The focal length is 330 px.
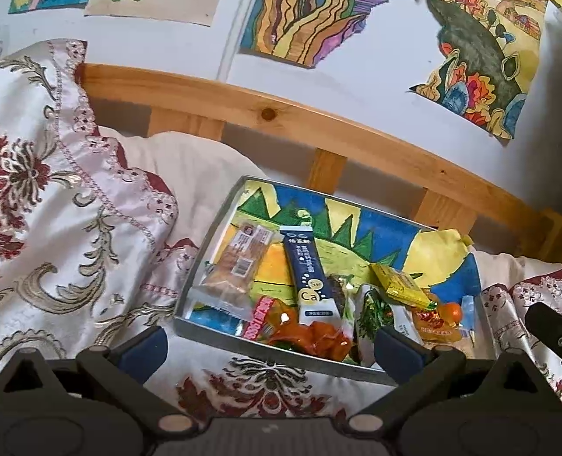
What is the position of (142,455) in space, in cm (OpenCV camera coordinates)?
(-2.5, 4.0, 4.4)

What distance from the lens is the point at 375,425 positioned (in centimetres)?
5.6

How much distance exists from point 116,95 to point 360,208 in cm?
41.9

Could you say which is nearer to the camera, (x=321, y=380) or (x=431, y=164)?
(x=321, y=380)

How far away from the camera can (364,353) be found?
289 millimetres

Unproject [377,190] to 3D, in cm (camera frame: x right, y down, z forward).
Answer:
(15.5, -6.1, 50.5)

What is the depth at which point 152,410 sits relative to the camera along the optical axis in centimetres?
5.9

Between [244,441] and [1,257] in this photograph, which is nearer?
[244,441]

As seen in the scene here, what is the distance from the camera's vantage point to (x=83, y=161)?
33.6 centimetres

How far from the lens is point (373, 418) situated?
58 mm

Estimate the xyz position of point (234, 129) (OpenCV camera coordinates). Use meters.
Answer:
(-0.069, -0.149, 0.472)

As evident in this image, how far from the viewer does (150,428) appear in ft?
0.173

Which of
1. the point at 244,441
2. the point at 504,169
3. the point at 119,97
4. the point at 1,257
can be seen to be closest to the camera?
the point at 244,441

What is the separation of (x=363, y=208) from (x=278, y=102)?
0.196 meters

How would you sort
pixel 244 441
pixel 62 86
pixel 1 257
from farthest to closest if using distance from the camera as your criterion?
pixel 62 86 > pixel 1 257 > pixel 244 441

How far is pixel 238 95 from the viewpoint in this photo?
44.2cm

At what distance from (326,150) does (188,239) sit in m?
0.239

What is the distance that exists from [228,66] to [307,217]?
27.9 cm

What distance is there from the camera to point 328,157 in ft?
1.561

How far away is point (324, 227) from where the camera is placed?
45.3 centimetres

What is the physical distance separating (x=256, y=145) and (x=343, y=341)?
0.325 m

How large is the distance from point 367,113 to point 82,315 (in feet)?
1.624
